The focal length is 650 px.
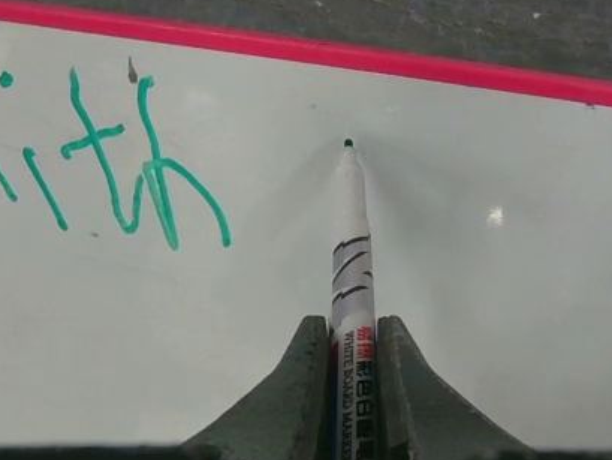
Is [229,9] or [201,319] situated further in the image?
[229,9]

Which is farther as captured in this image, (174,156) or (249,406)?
(174,156)

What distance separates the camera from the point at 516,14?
17.01 inches

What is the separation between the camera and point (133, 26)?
19.0 centimetres

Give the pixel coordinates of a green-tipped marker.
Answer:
(350, 238)

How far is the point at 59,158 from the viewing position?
22.2cm

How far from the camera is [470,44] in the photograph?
431 mm

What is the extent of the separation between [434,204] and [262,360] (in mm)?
95

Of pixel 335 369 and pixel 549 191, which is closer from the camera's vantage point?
pixel 335 369

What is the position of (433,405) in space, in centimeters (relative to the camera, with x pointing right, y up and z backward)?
(1.8, -2.5, -9.1)

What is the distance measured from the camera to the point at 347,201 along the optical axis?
0.165 m

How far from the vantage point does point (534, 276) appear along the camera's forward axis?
195mm

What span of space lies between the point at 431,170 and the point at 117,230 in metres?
0.112

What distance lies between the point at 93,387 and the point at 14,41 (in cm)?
14.4

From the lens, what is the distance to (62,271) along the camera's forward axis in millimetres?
248

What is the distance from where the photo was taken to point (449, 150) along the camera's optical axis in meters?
0.182

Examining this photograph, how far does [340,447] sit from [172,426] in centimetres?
19.4

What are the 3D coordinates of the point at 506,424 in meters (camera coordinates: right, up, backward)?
(0.074, -0.072, -0.230)
